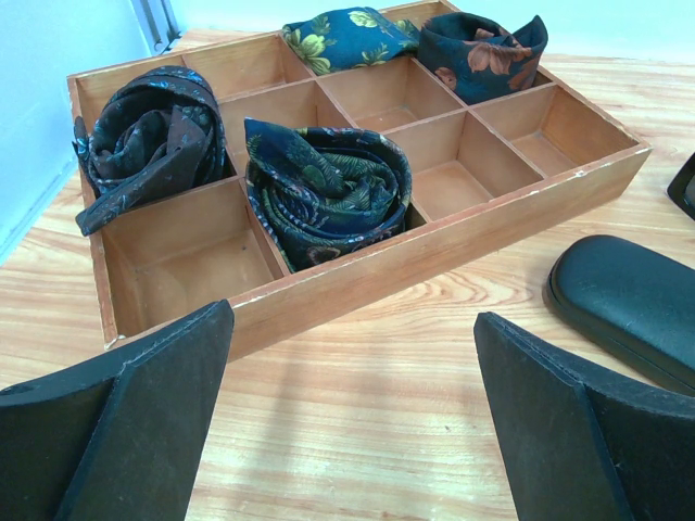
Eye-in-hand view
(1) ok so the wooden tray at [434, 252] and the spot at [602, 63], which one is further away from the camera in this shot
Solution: the spot at [602, 63]
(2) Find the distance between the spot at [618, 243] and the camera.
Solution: 24.6 cm
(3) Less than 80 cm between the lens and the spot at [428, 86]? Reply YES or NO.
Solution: YES
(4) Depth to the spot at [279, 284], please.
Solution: 20.9 cm
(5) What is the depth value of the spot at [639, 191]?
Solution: 32.2 cm
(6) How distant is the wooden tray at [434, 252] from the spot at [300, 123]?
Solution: 16.8 cm
